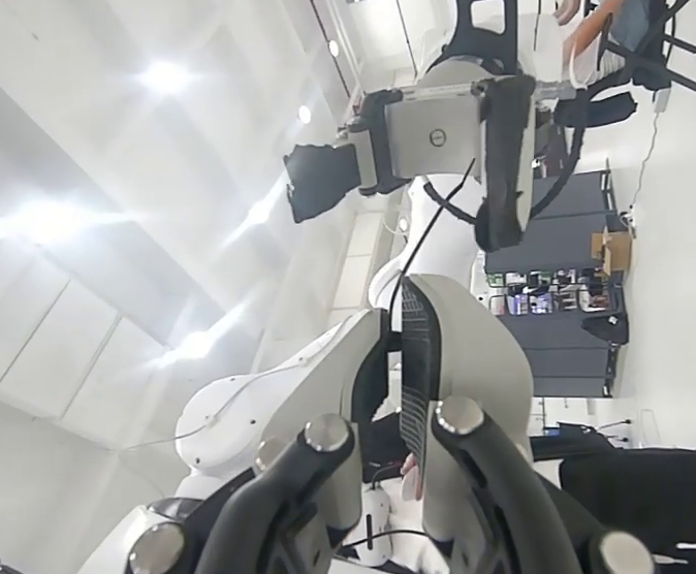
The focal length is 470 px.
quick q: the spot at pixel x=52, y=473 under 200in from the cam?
yes
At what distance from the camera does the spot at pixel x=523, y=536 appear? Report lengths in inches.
That's 2.5in.
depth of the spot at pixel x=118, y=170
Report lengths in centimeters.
Estimated at 356.4cm.
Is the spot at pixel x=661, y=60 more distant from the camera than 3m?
no
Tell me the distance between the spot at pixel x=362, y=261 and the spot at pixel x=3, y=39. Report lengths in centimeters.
About 355.6cm, straight-line.
